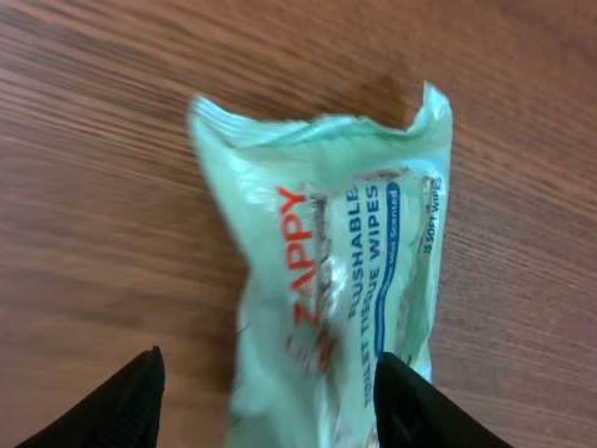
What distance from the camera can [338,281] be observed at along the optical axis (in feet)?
0.381

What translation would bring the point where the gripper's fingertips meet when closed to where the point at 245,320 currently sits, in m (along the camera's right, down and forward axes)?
(-0.010, -0.004, 0.032)

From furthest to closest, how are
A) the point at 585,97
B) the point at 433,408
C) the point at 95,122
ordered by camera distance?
the point at 585,97 > the point at 95,122 > the point at 433,408

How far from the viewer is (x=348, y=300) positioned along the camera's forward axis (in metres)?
0.118

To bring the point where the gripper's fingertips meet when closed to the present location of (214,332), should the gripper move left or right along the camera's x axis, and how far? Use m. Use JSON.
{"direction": "left", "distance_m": 0.020}

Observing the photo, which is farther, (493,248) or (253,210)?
(493,248)

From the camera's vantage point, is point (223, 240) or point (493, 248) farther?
point (493, 248)

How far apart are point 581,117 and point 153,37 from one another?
0.512 feet

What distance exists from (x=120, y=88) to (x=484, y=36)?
0.119 meters

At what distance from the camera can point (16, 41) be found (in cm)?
9.7

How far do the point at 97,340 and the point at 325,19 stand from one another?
0.119m

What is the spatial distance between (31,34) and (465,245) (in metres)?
0.154

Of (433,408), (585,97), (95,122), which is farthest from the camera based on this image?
(585,97)

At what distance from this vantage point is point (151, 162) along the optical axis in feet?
0.373

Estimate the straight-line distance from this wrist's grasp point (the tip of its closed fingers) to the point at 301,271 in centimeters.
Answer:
3.1

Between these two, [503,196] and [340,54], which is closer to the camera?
[340,54]

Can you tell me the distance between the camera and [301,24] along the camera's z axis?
119mm

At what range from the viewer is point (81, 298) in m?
0.115

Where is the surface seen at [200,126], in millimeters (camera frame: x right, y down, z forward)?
(-28, -28, 115)

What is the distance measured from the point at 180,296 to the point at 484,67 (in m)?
0.127

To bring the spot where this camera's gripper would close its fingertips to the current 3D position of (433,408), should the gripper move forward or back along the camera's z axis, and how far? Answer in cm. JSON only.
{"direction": "back", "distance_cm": 2.7}

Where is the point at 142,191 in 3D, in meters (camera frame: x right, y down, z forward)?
(-0.046, -0.010, 0.114)

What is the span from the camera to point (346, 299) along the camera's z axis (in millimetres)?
117

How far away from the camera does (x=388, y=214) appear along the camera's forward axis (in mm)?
118

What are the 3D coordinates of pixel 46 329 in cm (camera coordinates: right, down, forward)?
(-7.5, 3.1, 11.3)

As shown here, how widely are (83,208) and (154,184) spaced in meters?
0.021

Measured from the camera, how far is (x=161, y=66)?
0.359ft
